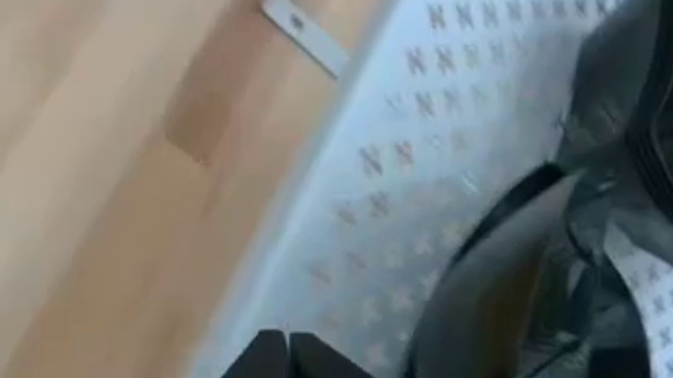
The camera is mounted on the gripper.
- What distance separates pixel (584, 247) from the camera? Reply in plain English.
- Along the camera's viewing axis, pixel (584, 247) is 16.0 centimeters out.
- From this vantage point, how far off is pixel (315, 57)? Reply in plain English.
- In camera coordinates, pixel (315, 57) has a depth of 33.2 centimeters.
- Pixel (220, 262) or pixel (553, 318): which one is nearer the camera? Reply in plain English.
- In this photo, of pixel (220, 262) and pixel (553, 318), the one closer to the camera is pixel (553, 318).
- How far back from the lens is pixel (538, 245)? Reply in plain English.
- Looking through the camera, pixel (538, 245) is about 15.5 centimeters away.
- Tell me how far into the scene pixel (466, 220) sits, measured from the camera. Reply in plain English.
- The range from the camera to pixel (466, 220) is 18.0 centimeters.
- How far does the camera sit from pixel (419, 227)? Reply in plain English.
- Relative to the camera, pixel (419, 227) sits at a depth of 16.9 centimeters.
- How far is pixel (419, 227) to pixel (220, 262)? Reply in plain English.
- The actual distance between pixel (419, 227) and pixel (220, 262) is close to 13.8 centimeters.
